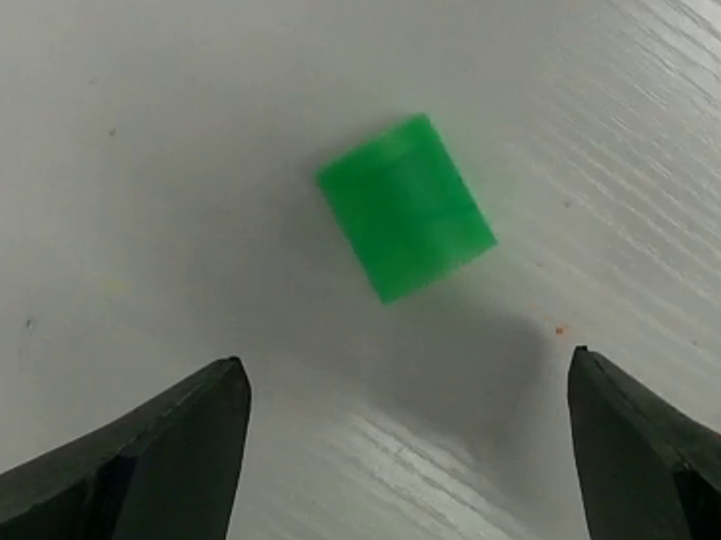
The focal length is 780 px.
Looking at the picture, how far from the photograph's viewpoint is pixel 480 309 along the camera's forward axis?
16.3 cm

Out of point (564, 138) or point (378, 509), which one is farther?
point (378, 509)

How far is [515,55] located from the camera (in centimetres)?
15.1

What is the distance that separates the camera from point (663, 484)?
0.279 ft

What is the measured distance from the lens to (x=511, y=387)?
0.165m

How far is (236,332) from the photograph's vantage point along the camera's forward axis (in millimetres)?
174

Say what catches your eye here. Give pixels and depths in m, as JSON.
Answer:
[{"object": "small green cap", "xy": [405, 207], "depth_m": 0.160}]

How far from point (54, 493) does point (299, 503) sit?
0.102 m

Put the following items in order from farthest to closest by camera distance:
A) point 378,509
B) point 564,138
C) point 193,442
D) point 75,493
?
point 378,509, point 564,138, point 193,442, point 75,493

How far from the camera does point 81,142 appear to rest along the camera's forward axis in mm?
172

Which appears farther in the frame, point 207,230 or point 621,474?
point 207,230

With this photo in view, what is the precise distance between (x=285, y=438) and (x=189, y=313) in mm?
35

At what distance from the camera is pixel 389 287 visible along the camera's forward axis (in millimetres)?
165

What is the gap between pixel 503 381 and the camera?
0.542 ft

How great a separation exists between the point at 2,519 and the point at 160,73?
11.1cm

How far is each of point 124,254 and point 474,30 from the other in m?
0.089

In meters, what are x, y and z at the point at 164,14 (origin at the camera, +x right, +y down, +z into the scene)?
(-0.040, -0.052, 0.163)

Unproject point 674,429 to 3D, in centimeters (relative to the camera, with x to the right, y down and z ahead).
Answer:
(4.1, 2.1, 9.8)
